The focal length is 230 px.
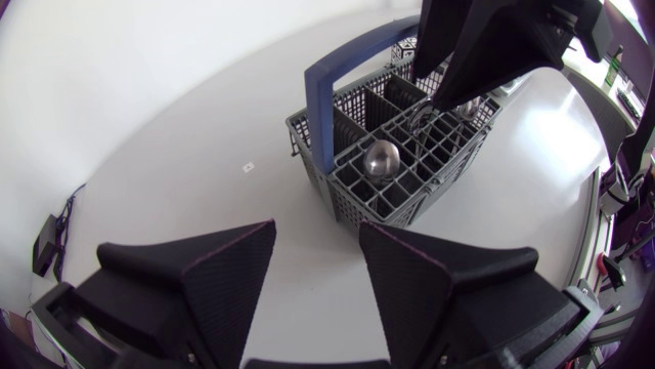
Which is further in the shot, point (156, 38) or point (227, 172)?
point (156, 38)

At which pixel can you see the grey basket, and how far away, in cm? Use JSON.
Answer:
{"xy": [403, 205], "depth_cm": 16.6}

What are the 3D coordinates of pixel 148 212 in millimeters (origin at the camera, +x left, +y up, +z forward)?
(317, -85, 346)

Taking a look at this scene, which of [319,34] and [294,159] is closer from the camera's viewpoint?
[294,159]

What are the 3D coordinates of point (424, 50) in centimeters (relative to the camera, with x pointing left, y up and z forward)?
(-7.1, 7.8, 13.0)

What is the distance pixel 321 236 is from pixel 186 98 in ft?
1.702

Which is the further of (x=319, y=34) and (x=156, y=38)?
(x=319, y=34)

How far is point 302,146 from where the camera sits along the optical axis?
0.779ft

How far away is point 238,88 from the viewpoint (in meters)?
0.510

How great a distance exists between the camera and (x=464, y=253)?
1.82 inches

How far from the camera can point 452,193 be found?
285mm

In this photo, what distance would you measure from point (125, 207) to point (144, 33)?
418 mm

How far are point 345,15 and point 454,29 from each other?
741 mm

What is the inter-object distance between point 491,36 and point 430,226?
24.7cm

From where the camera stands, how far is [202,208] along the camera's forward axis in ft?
1.095

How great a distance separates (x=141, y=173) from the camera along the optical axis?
409 millimetres

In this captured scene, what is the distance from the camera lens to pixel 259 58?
1.917 feet

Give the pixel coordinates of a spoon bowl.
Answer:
(382, 159)

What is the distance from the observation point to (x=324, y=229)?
0.289m
